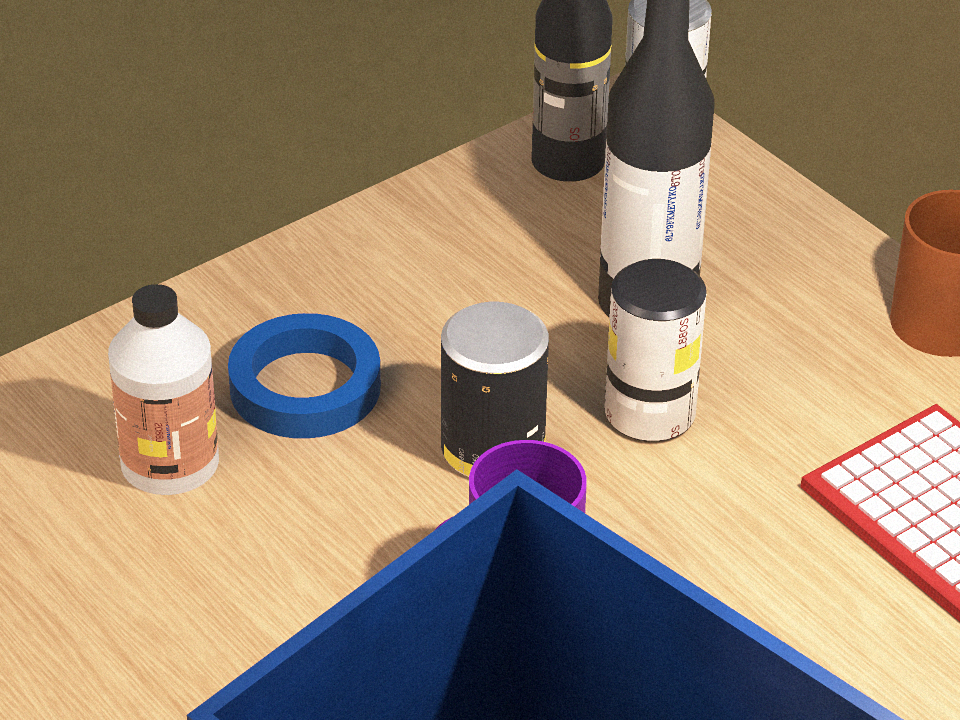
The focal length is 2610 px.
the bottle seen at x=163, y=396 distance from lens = 1.8 meters
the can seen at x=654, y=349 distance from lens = 1.8 meters
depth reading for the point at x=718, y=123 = 2.2 meters
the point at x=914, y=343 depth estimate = 1.9 meters
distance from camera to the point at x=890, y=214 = 3.2 meters
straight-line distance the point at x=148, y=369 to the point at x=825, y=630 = 0.5 meters
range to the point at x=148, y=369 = 1.8 meters
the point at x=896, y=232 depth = 3.2 meters
